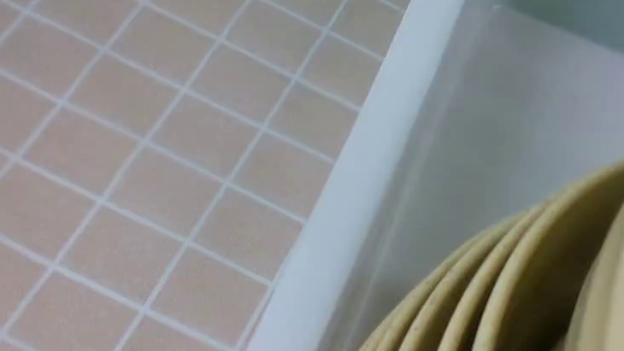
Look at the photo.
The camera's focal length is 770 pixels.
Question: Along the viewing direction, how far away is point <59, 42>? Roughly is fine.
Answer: 45 cm

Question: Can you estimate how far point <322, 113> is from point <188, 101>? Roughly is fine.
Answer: 7 cm

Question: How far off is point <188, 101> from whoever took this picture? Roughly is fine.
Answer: 44 cm

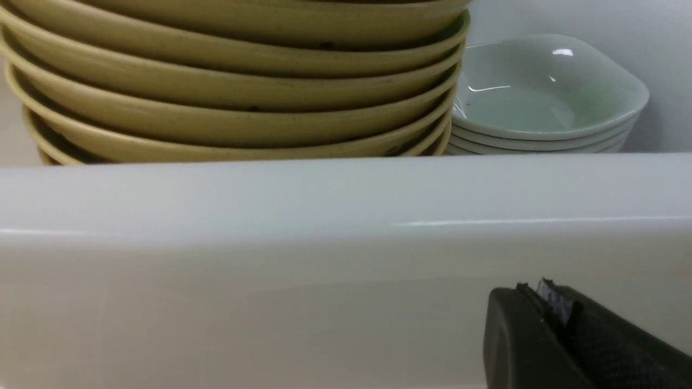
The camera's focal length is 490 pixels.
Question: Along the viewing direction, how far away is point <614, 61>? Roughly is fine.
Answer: 34 cm

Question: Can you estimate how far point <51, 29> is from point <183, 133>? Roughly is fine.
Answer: 5 cm

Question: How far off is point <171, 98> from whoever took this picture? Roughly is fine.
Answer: 17 cm

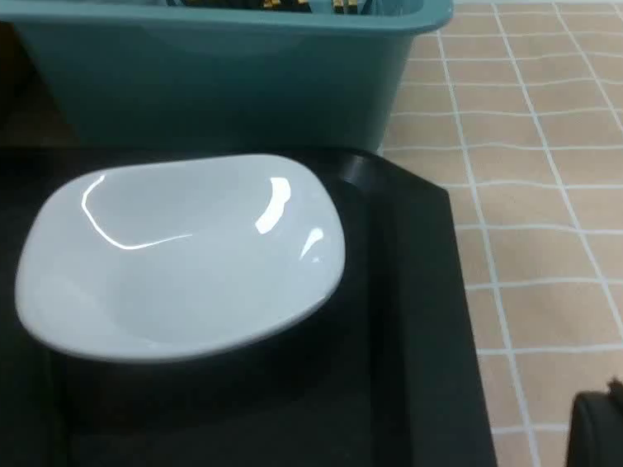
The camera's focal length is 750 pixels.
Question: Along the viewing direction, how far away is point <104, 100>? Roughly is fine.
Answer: 39 cm

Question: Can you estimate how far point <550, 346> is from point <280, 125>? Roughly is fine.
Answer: 19 cm

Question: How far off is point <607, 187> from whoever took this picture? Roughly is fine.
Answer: 37 cm

